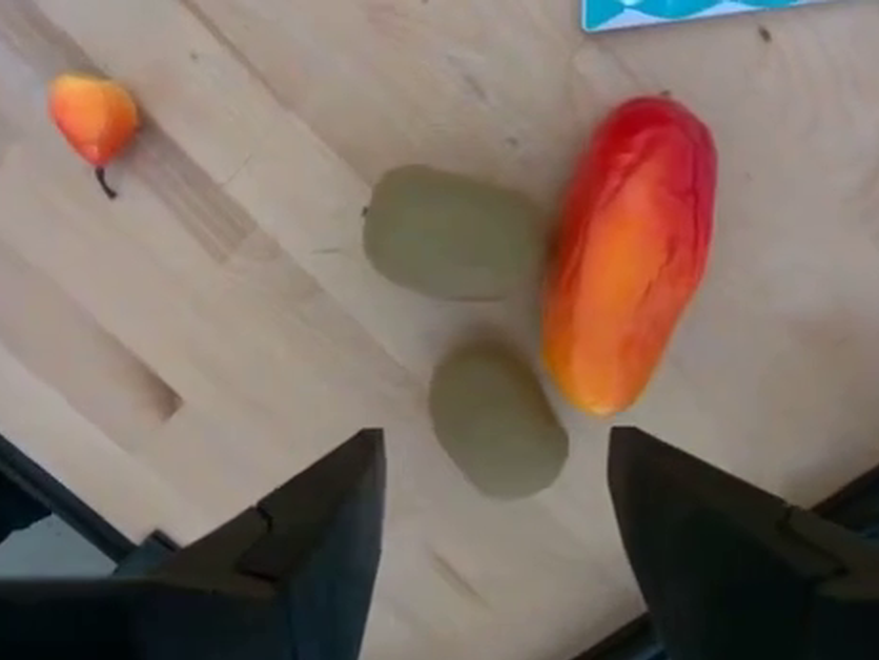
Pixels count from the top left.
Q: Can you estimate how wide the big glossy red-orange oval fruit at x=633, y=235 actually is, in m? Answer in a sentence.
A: The real-world width of the big glossy red-orange oval fruit at x=633, y=235 is close to 0.061 m.
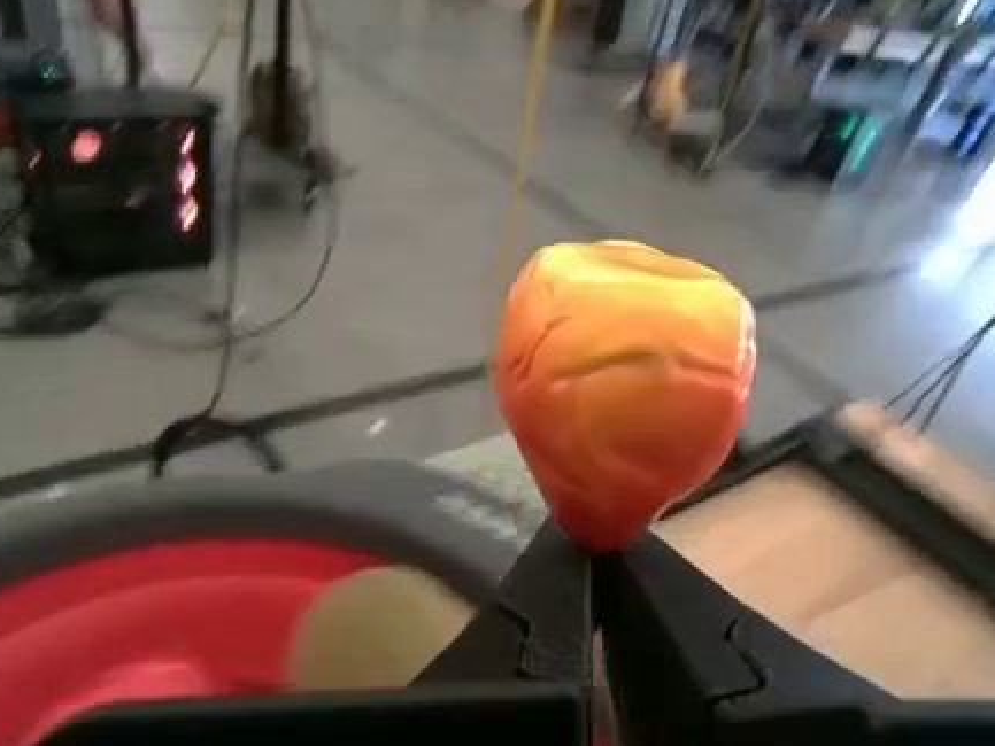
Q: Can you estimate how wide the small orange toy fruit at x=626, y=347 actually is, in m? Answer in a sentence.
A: The real-world width of the small orange toy fruit at x=626, y=347 is close to 0.029 m.
